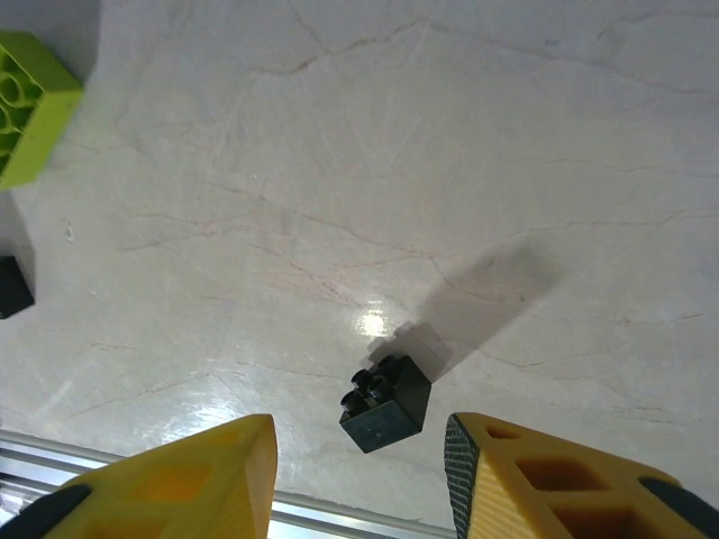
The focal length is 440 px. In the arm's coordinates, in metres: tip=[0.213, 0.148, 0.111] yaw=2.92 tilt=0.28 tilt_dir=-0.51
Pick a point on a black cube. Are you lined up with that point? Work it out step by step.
Black cube: at (385, 407)
Going straight down, the gripper lands at: (425, 267)
Offset right in the picture ≈ -0.010 m
Offset up in the picture ≈ -0.050 m
Picture right, in the arm's axes = (cos(yaw), sin(yaw)) = (cos(2.92), sin(2.92)) = (-0.976, 0.220)
Picture up, in the arm's axes = (-sin(yaw), cos(yaw)) = (-0.220, -0.976)
Move = offset right × picture right + offset up × picture up = -0.010 × (-0.976, 0.220) + (-0.050) × (-0.220, -0.976) = (0.021, 0.047) m
Target = tip + move = (0.213, 0.148) + (0.021, 0.047) = (0.234, 0.195) m
Length of the move = √(0.021² + 0.047²) = 0.051 m
Lined up (within 0.02 m)? 0.051 ≥ 0.02, so no
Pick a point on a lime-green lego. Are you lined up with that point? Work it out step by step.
Lime-green lego: at (41, 94)
Going straight down, the gripper lands at: (425, 267)
Offset right in the picture ≈ -0.163 m
Offset up in the picture ≈ 0.070 m
Picture right, in the arm's axes = (cos(yaw), sin(yaw)) = (cos(2.92), sin(2.92)) = (-0.976, 0.220)
Picture up, in the arm's axes = (-sin(yaw), cos(yaw)) = (-0.220, -0.976)
Move = offset right × picture right + offset up × picture up = -0.163 × (-0.976, 0.220) + 0.070 × (-0.220, -0.976) = (0.144, -0.104) m
Target = tip + move = (0.213, 0.148) + (0.144, -0.104) = (0.357, 0.044) m
Length of the move = √(0.144² + (-0.104)²) = 0.178 m
Lined up (within 0.02 m)? 0.178 ≥ 0.02, so no
